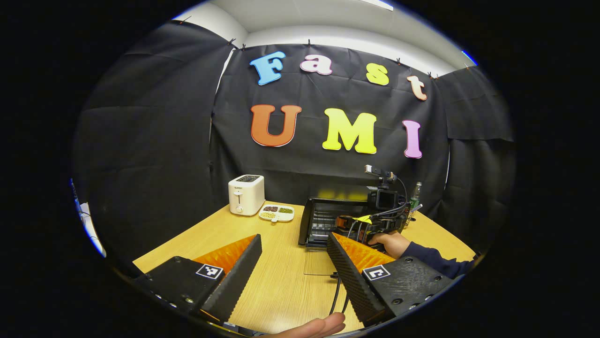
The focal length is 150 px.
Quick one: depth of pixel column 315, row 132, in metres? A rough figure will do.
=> 0.84
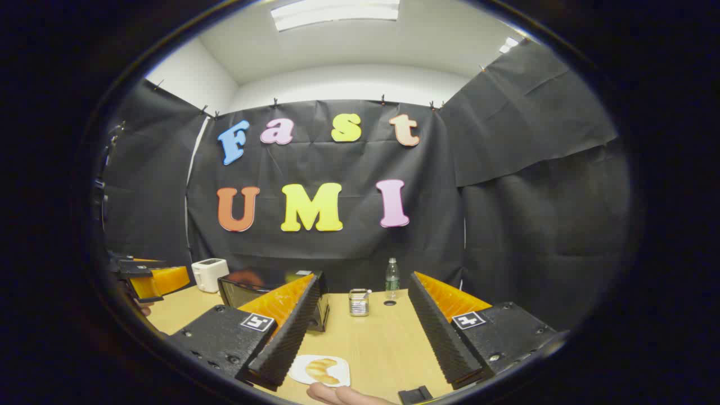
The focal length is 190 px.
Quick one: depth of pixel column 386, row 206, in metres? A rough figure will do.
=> 1.00
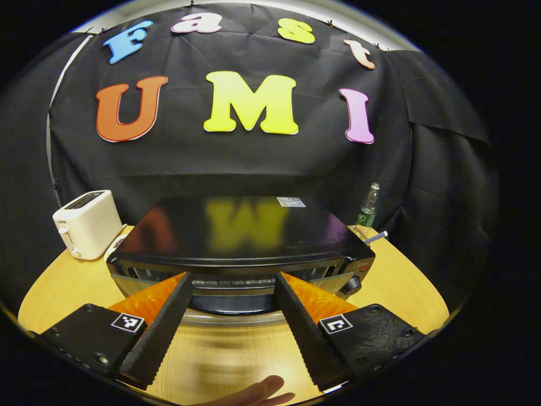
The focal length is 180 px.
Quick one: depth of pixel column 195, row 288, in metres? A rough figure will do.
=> 0.13
